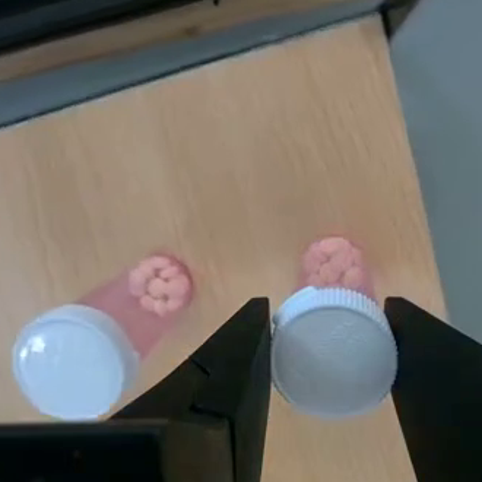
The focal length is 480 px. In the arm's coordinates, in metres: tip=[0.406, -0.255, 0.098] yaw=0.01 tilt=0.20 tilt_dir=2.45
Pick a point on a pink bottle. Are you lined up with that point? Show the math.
Pink bottle: pixel (83, 345)
Spot straight below the gripper: (340, 327)
Error right in the picture ~ -0.055 m
Error up in the picture ~ -0.002 m
Picture right, in the arm's axes = (cos(yaw), sin(yaw)) = (cos(0.01), sin(0.01)) = (1.000, 0.010)
Picture up, in the arm's axes = (-sin(yaw), cos(yaw)) = (-0.010, 1.000)
Move = error right * picture right + error up * picture up = -0.055 * (1.000, 0.010) + (-0.002) * (-0.010, 1.000) = (-0.055, -0.003) m
New position = tip + move = (0.406, -0.255) + (-0.055, -0.003) = (0.351, -0.258) m
Length of the move = sqrt((-0.055)**2 + (-0.003)**2) = 0.055 m
Lined up (within 0.02 m)? 0.055 >= 0.02, so no
